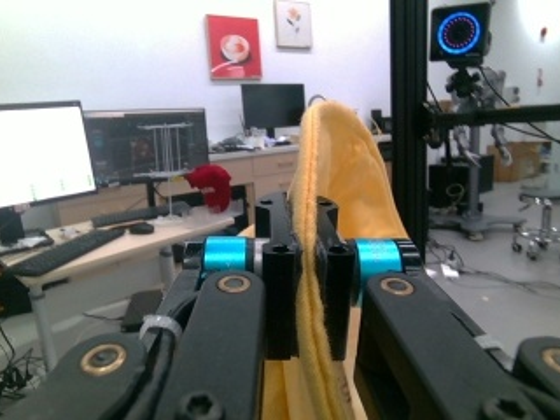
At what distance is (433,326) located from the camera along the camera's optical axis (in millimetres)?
64

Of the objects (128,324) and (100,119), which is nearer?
(100,119)

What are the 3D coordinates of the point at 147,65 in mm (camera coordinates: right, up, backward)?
(-1006, 1098, -2823)

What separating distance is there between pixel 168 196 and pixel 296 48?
2.39 m

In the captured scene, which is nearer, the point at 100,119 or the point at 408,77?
the point at 408,77

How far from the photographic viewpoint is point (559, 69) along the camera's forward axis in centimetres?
558.0

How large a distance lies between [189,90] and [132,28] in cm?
59.8

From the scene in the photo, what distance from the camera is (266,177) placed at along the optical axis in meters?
2.88

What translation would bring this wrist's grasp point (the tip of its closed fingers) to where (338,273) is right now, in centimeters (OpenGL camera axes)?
(1.0, -0.7, 2.9)

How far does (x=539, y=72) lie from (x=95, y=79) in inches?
223.10

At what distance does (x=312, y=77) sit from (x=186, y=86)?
1308 millimetres

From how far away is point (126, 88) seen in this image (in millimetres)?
2749

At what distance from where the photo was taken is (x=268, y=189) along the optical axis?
2.91 metres

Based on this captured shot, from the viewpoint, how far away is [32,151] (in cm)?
131.0

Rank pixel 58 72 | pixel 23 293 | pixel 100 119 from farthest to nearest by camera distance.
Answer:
1. pixel 58 72
2. pixel 23 293
3. pixel 100 119

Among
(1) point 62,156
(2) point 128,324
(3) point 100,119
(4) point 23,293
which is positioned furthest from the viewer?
(4) point 23,293

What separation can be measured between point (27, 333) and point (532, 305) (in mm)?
2745

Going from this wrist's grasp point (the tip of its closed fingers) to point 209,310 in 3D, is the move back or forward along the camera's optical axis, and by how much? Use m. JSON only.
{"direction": "back", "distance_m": 0.049}

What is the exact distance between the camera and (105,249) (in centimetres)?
127.4

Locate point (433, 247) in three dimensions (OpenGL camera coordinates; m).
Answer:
(1.145, -0.283, -2.920)

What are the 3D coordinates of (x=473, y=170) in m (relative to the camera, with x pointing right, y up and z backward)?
(1.690, 0.346, -3.423)

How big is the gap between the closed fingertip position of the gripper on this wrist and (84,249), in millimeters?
1309

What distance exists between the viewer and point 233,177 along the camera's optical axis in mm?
2729

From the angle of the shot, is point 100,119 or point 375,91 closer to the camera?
point 100,119

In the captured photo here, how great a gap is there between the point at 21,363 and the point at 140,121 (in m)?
1.23

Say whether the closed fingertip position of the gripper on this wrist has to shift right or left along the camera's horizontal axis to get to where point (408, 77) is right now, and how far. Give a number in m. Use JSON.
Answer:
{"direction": "right", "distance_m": 0.382}

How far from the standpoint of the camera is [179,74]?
2.97 metres
